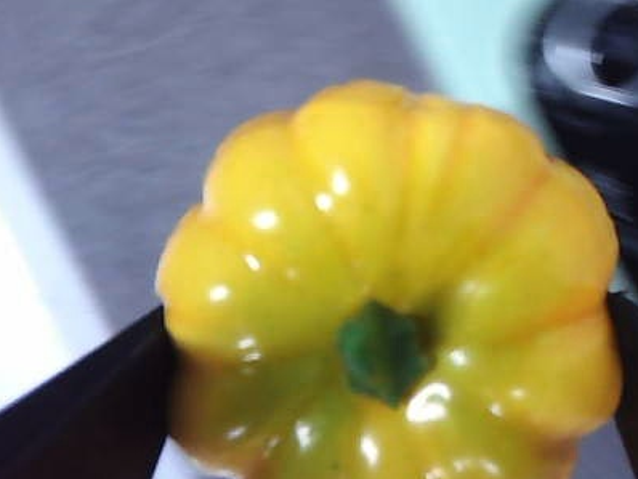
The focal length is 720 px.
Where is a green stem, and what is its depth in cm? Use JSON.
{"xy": [380, 353], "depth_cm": 9.2}
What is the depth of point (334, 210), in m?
0.097
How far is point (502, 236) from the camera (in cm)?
9.9
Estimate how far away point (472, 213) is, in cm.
9.8
